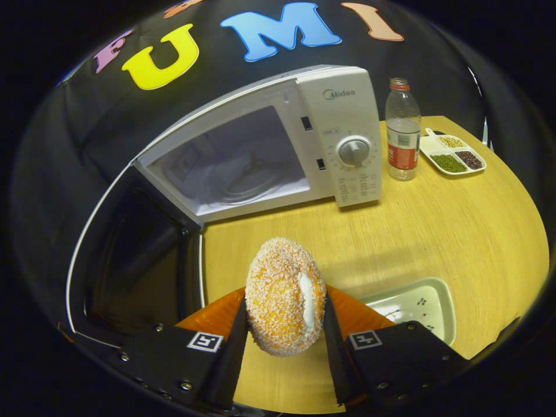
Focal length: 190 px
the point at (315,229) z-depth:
313 mm
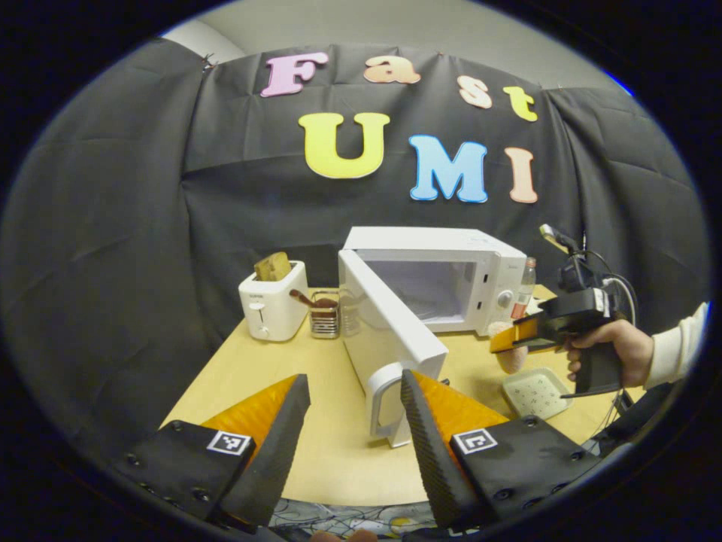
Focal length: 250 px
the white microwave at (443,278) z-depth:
676 mm
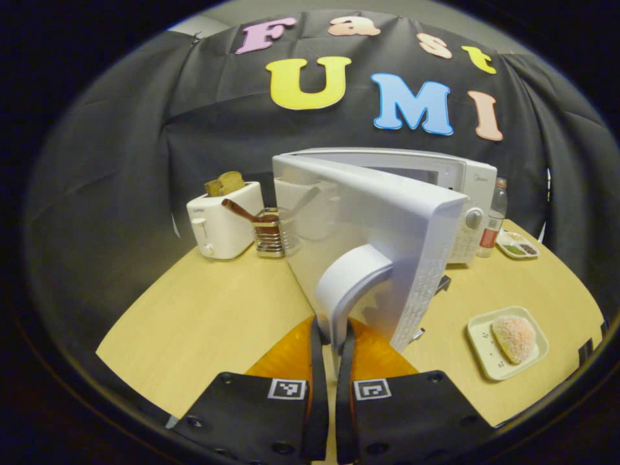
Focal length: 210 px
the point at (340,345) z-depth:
107 mm
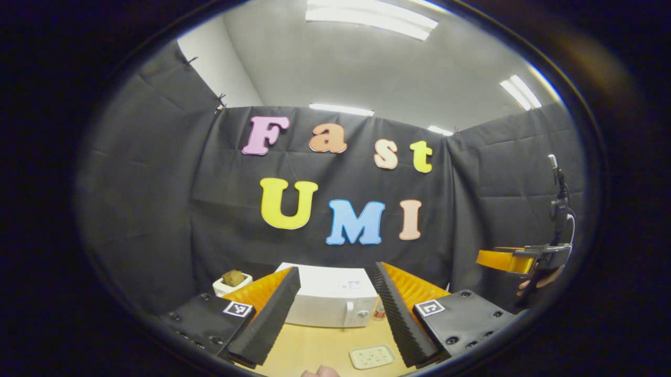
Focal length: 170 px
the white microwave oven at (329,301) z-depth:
475 mm
